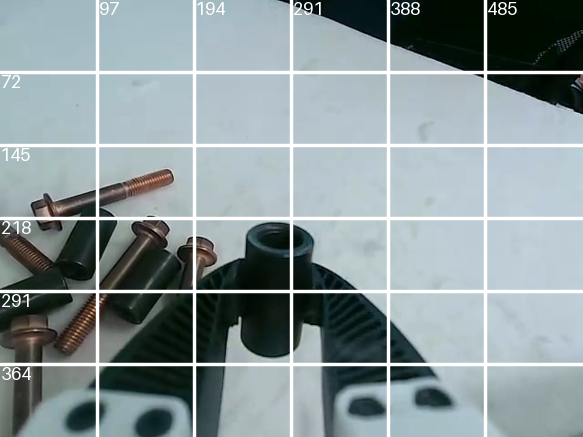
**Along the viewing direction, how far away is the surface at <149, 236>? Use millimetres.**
212

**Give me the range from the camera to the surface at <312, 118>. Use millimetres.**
326

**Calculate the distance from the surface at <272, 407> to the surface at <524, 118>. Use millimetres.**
343

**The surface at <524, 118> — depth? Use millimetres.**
380

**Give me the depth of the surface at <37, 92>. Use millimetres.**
291

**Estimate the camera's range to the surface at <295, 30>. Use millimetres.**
418

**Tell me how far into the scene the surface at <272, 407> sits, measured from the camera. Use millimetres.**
183

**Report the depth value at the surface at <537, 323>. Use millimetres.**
237

